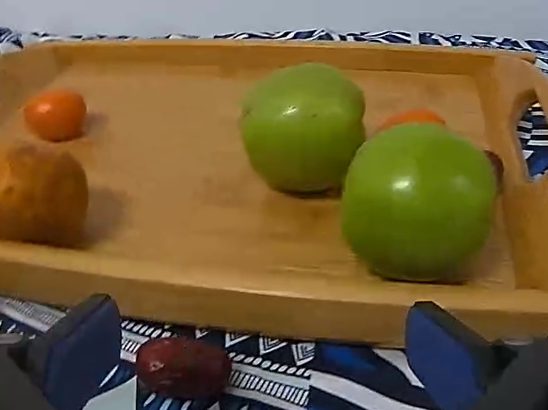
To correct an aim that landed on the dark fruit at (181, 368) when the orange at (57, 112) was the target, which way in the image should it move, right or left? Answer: left
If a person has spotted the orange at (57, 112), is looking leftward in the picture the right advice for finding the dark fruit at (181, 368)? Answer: no
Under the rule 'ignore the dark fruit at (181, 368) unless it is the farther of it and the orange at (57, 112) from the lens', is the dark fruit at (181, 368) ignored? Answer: yes
